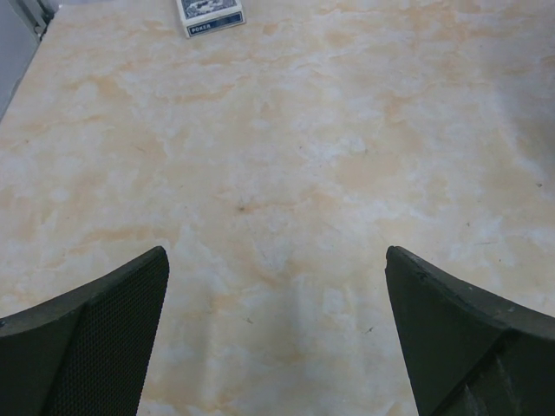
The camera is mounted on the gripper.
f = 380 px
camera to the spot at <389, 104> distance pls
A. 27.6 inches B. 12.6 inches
B
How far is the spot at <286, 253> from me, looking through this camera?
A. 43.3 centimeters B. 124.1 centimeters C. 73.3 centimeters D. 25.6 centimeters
D
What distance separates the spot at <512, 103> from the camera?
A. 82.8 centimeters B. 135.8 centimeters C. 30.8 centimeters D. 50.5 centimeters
C
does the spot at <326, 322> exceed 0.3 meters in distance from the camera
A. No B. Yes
A
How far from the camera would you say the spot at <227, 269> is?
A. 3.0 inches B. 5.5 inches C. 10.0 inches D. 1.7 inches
C
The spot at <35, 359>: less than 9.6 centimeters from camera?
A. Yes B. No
A
